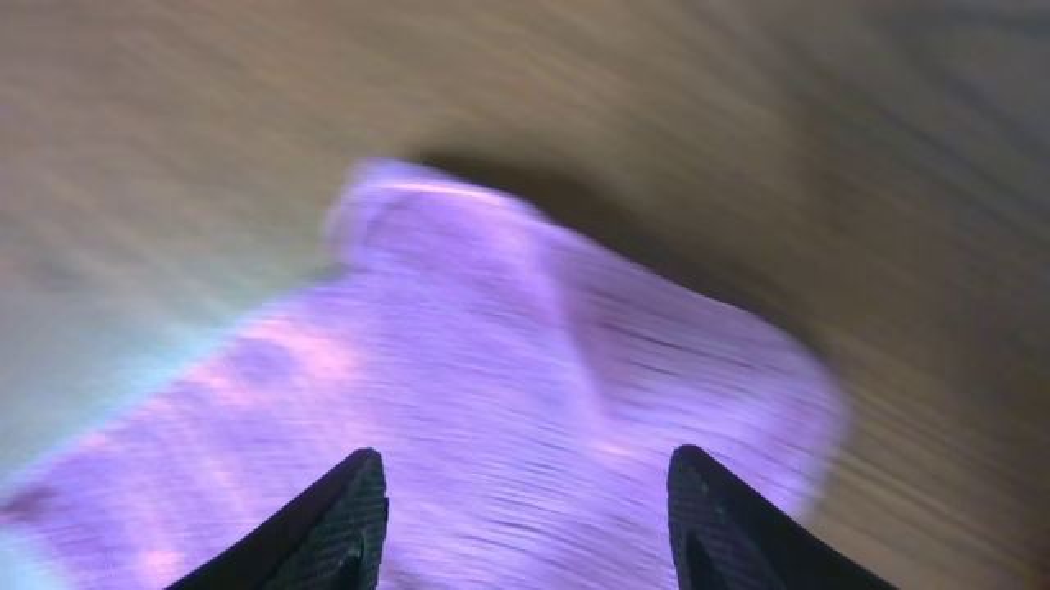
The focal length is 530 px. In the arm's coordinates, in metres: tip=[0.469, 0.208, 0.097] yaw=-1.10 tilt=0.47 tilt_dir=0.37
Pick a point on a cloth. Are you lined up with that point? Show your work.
Cloth: at (497, 354)
Going straight down, the gripper lands at: (506, 396)
Offset right in the picture ≈ -0.003 m
Offset up in the picture ≈ 0.016 m
Picture right, in the arm's axes = (cos(yaw), sin(yaw)) = (cos(-1.10), sin(-1.10)) = (0.454, -0.891)
Picture up, in the arm's axes = (-sin(yaw), cos(yaw)) = (0.891, 0.454)
Move = offset right × picture right + offset up × picture up = -0.003 × (0.454, -0.891) + 0.016 × (0.891, 0.454) = (0.013, 0.010) m
New position = tip + move = (0.469, 0.208) + (0.013, 0.010) = (0.482, 0.218) m
Length of the move = √(0.013² + 0.010²) = 0.016 m
Lined up (within 0.02 m)? 0.016 < 0.02, so yes
